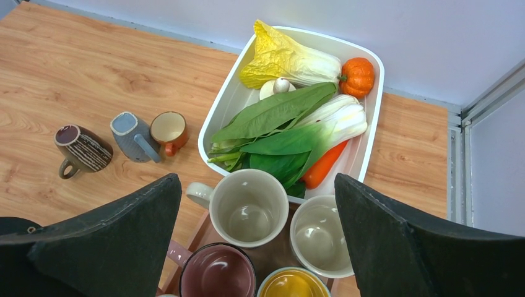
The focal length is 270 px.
If the right half of the photo were blacked out, could you still see the orange cup? Answer in JSON. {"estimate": "yes"}
Scanning the image left to right, which of the white mug @ (317, 241) or the orange cup would the arm reach last? Answer in JSON. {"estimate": "the white mug"}
A crop window is centered on the blue mug @ (139, 146). To re-center it on the white mug @ (317, 241), which way should it slide, left or right? Answer in JSON. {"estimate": "right"}
Which side edge of the image is the blue mug @ (139, 146) close to, left or right? Answer in JSON. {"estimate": "left"}
